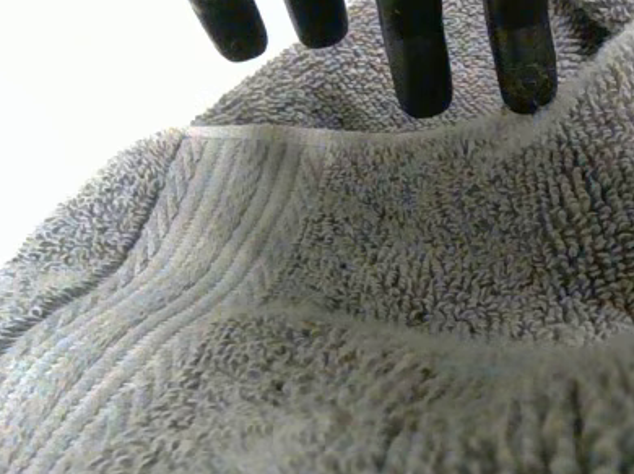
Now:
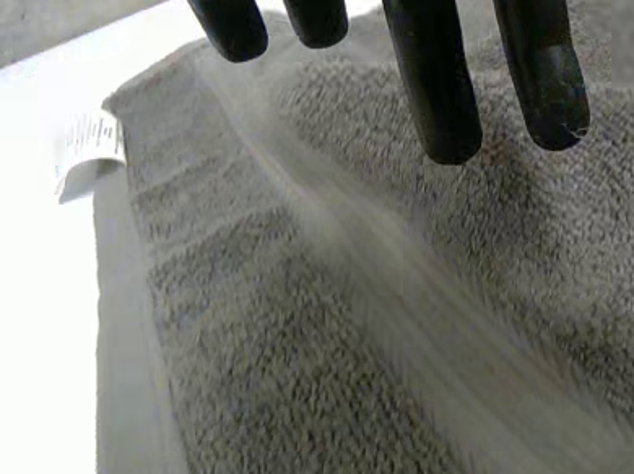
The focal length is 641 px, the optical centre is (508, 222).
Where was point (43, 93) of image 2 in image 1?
out of view
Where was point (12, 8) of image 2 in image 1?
out of view
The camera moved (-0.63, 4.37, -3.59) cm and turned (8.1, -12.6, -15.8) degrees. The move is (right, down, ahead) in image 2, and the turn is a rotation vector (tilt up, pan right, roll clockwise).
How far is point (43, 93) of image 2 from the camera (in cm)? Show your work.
Match in image 1: out of view, so can't triangulate
Depth by eye ~ 49.1 cm
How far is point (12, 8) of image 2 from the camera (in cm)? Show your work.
Match in image 1: out of view, so can't triangulate
Depth by eye ~ 57.6 cm
